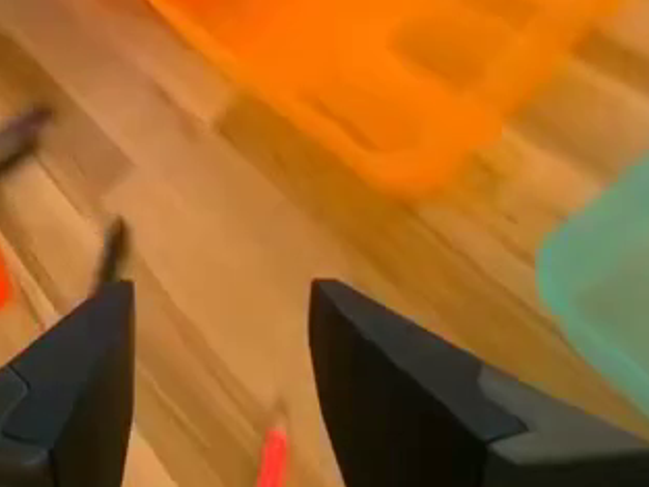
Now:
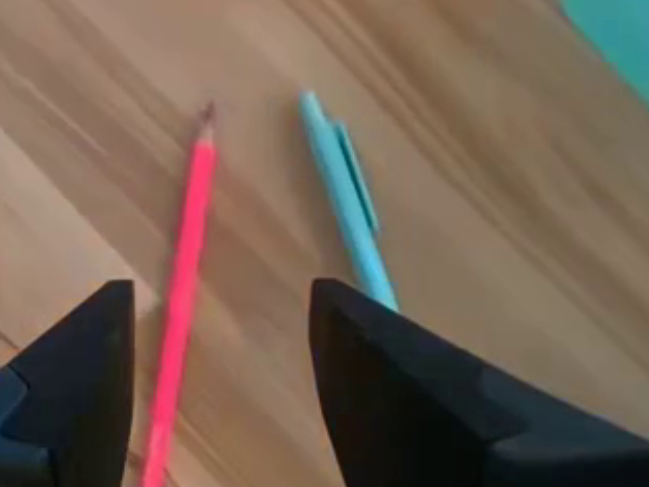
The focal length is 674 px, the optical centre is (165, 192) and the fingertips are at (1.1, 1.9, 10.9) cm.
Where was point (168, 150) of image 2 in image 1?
[254, 441]
